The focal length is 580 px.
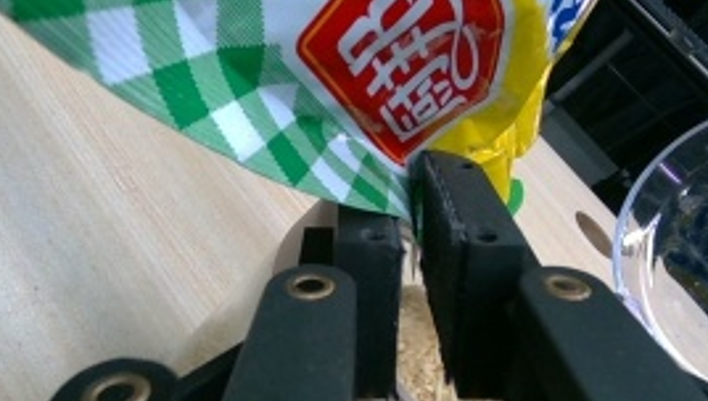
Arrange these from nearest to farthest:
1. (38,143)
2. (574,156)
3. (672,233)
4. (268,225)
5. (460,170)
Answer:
(460,170), (672,233), (38,143), (268,225), (574,156)

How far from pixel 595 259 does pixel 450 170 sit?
400 mm

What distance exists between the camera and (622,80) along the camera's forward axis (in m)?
1.898

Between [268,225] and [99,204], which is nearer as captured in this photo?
[99,204]

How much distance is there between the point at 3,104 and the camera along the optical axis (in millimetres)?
201

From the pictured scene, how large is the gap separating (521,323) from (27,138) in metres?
0.187

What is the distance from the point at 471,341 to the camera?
80 mm

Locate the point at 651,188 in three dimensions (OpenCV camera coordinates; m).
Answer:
(0.080, -0.003, 0.154)

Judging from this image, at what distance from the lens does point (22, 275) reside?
170 mm

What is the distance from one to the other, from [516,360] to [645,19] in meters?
1.243

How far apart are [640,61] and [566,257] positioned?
171.5 centimetres

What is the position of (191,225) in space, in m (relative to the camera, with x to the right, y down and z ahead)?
(-0.062, 0.009, 0.221)

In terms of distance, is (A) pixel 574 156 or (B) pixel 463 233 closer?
(B) pixel 463 233

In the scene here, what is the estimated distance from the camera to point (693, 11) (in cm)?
164.3

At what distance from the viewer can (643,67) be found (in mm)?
1860

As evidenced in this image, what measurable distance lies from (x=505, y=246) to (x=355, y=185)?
0.026 m

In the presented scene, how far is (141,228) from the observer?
0.206 meters

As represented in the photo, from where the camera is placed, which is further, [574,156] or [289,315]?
[574,156]

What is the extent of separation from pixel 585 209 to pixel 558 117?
133.0 cm

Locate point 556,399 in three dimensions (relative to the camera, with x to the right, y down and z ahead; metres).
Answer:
(0.021, 0.021, 0.062)

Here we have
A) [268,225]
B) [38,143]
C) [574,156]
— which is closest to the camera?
[38,143]

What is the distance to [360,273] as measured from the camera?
8.4 centimetres

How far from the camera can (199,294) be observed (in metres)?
0.205
